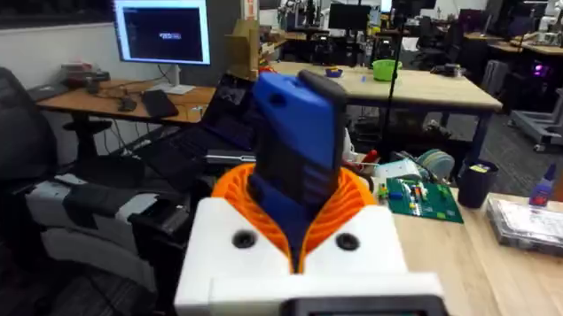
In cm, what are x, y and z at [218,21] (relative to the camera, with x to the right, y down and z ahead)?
(-45.2, -98.2, 232.0)

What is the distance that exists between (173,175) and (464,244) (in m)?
0.717

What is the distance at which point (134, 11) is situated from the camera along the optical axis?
183.6 cm

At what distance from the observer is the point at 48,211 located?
440 millimetres

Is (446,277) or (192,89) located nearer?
(446,277)

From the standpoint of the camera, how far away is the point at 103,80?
7.198 feet

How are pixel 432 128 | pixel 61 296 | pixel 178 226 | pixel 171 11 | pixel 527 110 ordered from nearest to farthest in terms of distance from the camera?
1. pixel 178 226
2. pixel 61 296
3. pixel 171 11
4. pixel 432 128
5. pixel 527 110

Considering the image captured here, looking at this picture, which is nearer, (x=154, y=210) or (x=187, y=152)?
(x=154, y=210)

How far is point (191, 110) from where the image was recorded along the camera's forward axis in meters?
1.714

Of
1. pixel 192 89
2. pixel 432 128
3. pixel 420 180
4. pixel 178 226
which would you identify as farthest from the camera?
pixel 432 128

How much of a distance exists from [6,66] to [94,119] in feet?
1.658

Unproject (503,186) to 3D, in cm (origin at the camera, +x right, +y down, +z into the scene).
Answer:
(170.4, 21.8, 247.5)

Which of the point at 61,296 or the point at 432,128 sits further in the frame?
the point at 432,128

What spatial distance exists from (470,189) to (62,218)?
809 mm

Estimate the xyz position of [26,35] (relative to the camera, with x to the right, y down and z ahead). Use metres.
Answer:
(-1.516, -0.728, 1.929)

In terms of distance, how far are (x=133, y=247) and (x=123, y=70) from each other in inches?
106.09

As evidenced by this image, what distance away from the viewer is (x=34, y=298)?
58.99 inches

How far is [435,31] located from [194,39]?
16.988 feet

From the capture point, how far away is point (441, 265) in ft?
1.956

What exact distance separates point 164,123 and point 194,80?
2.642 ft

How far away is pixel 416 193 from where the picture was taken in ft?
2.691

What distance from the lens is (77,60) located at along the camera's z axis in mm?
2270

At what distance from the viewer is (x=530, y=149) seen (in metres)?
3.124
